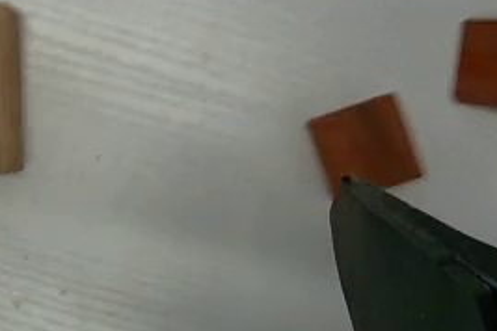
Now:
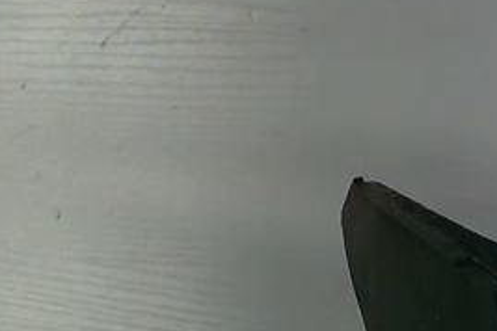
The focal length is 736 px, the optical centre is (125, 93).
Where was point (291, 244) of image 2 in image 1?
out of view
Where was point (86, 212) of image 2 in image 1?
out of view
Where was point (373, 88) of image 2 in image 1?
out of view
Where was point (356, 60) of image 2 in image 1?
out of view
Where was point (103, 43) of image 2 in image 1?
out of view
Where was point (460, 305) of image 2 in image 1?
on the gripper
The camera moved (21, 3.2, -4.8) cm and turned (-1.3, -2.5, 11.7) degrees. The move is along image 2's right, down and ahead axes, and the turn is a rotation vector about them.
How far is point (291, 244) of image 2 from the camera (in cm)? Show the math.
In image 1: out of view, so can't triangulate
Depth ≈ 27.0 cm
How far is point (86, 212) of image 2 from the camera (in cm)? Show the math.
In image 1: out of view, so can't triangulate
Depth ≈ 28.1 cm
